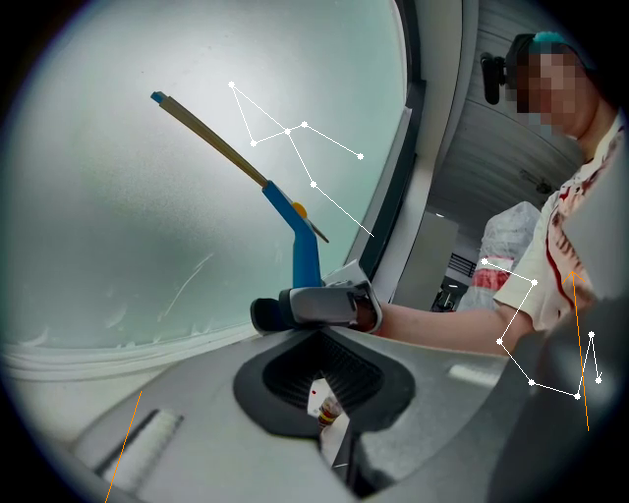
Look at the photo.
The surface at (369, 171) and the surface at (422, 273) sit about 129 cm from each other.
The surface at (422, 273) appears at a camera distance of 129 cm.
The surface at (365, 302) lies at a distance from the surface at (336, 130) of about 31 cm.
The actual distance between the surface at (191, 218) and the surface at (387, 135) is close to 77 cm.
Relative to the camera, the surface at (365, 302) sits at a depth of 19 cm.
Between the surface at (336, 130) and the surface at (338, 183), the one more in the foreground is the surface at (336, 130).
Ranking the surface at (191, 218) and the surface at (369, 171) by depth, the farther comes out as the surface at (369, 171).
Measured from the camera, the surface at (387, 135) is 51 cm away.
